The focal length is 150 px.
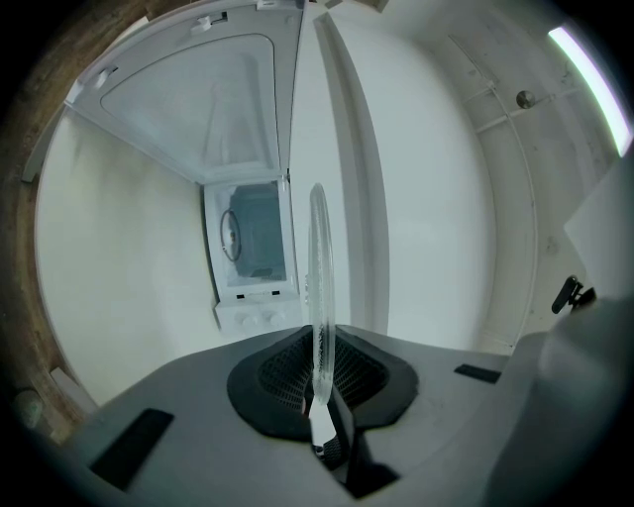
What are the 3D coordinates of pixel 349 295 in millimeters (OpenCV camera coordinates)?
(179, 250, 842)

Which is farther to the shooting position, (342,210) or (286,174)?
(342,210)

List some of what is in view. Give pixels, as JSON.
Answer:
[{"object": "microwave", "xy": [253, 249]}, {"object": "plate", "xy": [319, 278]}]

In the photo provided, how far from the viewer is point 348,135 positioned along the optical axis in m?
0.793

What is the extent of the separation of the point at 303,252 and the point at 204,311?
0.521 meters

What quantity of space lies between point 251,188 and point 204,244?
0.256m

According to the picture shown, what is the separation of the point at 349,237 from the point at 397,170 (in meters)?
0.457

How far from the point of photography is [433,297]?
813mm

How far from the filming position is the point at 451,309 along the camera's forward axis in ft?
2.890

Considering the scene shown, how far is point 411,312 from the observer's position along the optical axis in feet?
2.538

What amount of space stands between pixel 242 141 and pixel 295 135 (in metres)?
0.697

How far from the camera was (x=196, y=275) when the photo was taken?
1.053 feet

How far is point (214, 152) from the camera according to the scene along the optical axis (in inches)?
8.82

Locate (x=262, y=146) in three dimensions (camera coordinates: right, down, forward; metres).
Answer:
(-0.105, -0.200, 0.235)

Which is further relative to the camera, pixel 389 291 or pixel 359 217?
pixel 359 217

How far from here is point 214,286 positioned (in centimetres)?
40.2

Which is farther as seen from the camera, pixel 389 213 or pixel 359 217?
pixel 359 217

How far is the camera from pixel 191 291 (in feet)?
0.953
